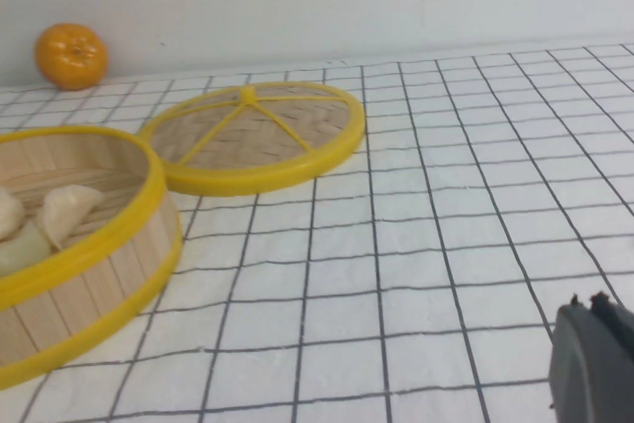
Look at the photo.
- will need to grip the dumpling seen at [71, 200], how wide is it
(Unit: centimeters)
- Approximately 2.9 centimeters.
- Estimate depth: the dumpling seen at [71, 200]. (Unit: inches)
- The dumpling seen at [71, 200] sits about 15.3 inches away.
